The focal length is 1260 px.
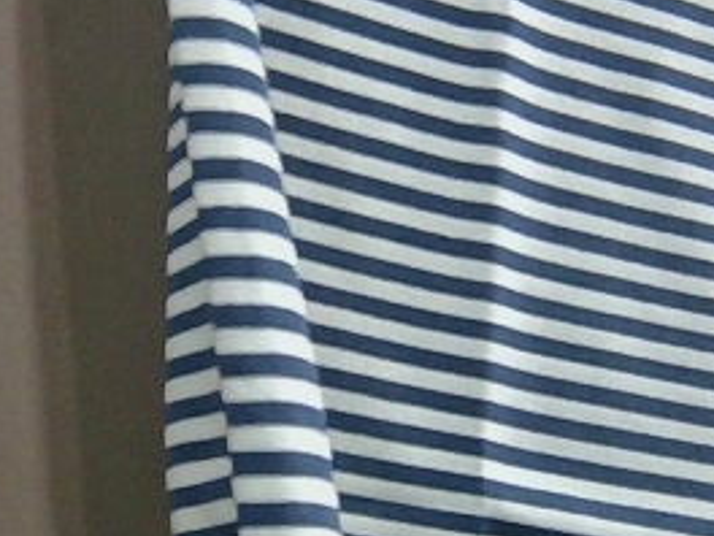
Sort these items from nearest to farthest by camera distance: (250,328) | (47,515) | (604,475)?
1. (250,328)
2. (47,515)
3. (604,475)

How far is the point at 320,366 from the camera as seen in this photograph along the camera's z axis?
7.57 inches

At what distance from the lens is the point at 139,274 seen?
186 mm

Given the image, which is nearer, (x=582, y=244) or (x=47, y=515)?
(x=47, y=515)

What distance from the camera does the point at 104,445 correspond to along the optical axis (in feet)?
0.591

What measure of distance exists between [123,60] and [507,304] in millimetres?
71

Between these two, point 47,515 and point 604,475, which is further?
point 604,475

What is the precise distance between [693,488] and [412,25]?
89mm

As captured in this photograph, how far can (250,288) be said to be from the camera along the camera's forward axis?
155 millimetres

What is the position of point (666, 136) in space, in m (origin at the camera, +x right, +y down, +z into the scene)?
(0.052, -0.022, 0.221)

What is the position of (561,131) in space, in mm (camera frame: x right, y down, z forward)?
(33, -22, 214)

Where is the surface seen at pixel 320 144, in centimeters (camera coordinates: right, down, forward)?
(-0.6, -1.9, 19.9)

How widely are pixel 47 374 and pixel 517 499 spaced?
0.077 m

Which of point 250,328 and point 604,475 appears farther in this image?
point 604,475

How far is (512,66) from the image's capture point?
8.39 inches

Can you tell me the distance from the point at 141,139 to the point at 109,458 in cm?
4.8

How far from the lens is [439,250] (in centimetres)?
20.3

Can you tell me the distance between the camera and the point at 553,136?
0.701 feet

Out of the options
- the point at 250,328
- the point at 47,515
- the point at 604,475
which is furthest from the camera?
the point at 604,475

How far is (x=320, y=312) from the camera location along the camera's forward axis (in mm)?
194

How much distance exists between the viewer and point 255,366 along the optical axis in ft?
0.500

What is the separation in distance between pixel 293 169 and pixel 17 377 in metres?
0.053

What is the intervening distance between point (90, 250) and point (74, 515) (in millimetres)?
39
